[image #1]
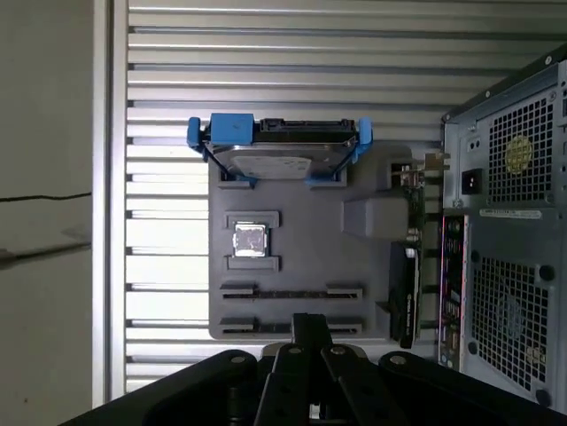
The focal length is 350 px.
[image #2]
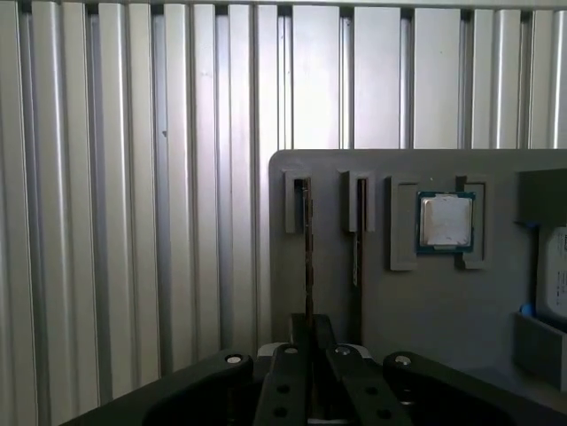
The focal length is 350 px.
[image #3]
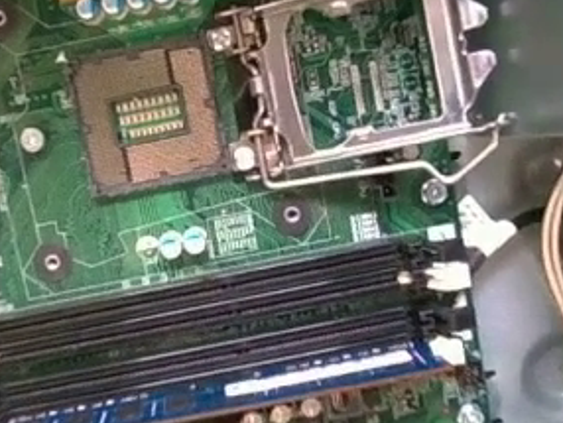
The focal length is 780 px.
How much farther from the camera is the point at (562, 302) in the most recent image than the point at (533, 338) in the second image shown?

4.7 centimetres

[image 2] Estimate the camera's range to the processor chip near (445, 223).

Around 20.9 centimetres

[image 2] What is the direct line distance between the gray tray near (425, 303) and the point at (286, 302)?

Around 8.9 centimetres

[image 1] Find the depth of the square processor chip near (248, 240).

Around 35.6 centimetres

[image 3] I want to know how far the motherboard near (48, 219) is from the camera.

Around 23.2 centimetres

